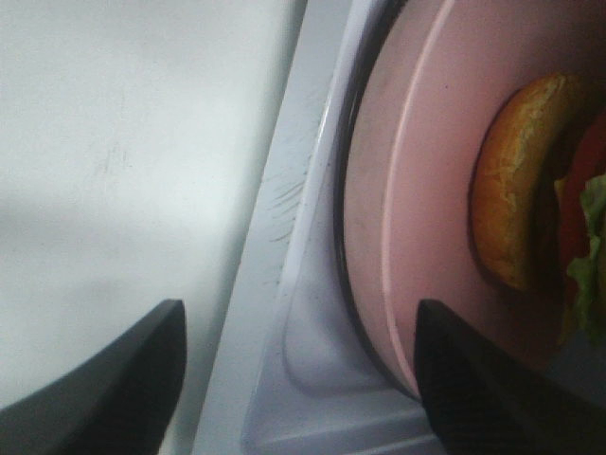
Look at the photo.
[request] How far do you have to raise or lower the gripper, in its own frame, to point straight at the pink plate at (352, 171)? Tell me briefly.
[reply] Approximately 0.030 meters up.
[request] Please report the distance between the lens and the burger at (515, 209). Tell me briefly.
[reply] Roughly 0.201 meters from the viewpoint.
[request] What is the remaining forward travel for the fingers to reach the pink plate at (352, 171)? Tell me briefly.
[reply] 0.043 meters more.
